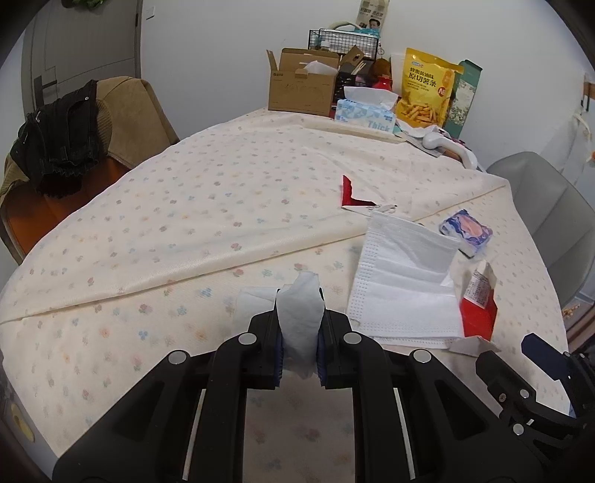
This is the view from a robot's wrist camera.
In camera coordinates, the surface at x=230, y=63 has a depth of 0.866 m.
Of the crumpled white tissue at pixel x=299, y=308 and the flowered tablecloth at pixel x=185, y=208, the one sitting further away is the flowered tablecloth.
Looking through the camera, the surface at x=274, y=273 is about 0.171 m away.
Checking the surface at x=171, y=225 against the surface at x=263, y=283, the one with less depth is the surface at x=263, y=283.
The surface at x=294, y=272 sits 0.174 m from the camera.
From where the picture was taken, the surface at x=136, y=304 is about 0.134 m away.
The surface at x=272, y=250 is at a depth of 0.179 m.
